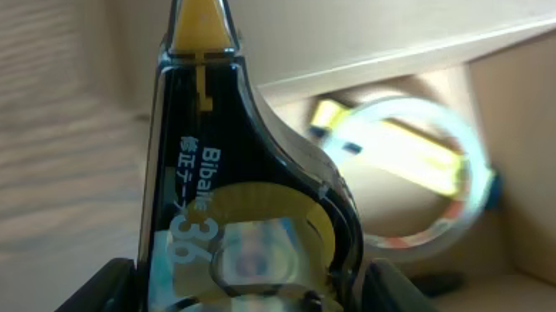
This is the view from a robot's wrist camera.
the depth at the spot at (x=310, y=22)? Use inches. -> It's roughly 7.1 inches from the lens.
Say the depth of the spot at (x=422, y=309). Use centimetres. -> 6.9 centimetres.
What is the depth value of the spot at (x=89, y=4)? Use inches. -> Around 10.3 inches.
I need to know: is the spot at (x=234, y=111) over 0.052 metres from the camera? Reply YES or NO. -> YES.
